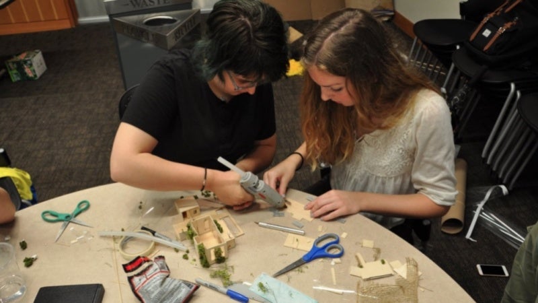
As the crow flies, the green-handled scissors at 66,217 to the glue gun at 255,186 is 1.7 ft.
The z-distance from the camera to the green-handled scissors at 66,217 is 5.7 ft.
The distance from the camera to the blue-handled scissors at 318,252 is 5.3 ft.
